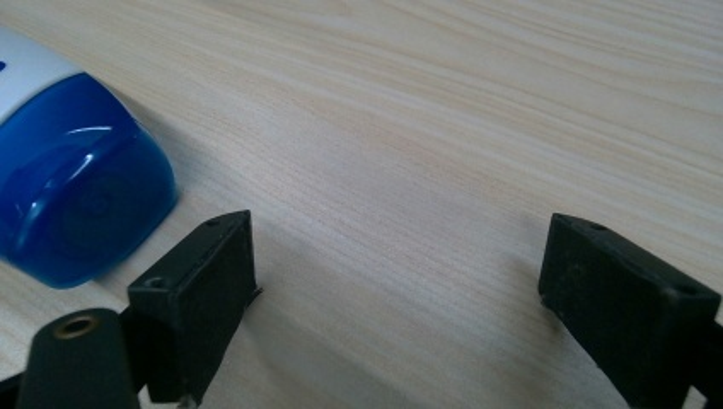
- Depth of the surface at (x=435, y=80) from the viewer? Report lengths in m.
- 0.14 metres.
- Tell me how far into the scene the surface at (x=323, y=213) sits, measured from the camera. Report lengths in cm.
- Approximately 11 centimetres.
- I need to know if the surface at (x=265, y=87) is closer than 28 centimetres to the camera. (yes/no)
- yes
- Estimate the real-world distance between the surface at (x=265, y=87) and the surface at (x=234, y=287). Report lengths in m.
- I'd say 0.09 metres.
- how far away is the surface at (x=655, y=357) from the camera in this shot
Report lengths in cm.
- It's roughly 6 centimetres from the lens.
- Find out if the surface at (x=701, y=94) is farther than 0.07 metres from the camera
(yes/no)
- yes
